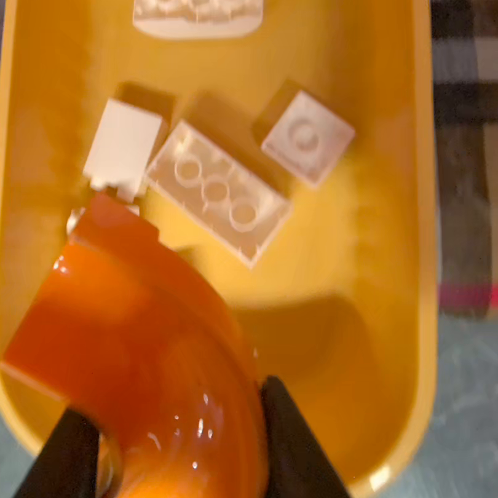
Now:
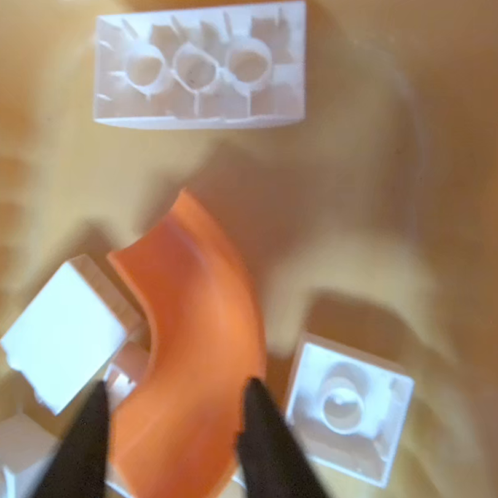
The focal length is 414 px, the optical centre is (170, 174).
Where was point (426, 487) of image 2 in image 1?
[367, 182]
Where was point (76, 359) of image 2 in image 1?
[136, 161]
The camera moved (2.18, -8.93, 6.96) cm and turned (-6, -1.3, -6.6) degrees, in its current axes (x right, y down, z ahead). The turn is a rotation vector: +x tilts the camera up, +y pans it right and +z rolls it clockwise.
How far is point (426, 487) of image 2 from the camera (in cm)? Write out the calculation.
Same point in image 1: (367, 182)
Lens distortion: small, but non-square pixels can throw off triangulation
Estimated depth ~ 11.8 cm
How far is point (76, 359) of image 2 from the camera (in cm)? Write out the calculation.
Same point in image 1: (136, 161)
Lens distortion: small, but non-square pixels can throw off triangulation
Estimated depth ~ 14.2 cm
